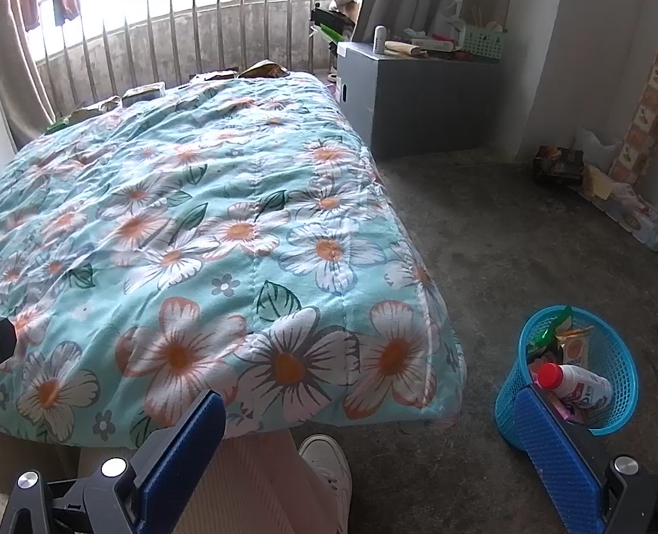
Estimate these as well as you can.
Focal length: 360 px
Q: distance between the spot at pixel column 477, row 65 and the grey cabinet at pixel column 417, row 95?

0.299 m.

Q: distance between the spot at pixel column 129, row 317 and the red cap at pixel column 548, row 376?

0.526 m.

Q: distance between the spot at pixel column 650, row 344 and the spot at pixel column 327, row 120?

1.065 m.

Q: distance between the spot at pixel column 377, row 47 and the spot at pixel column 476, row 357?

1.069 m.

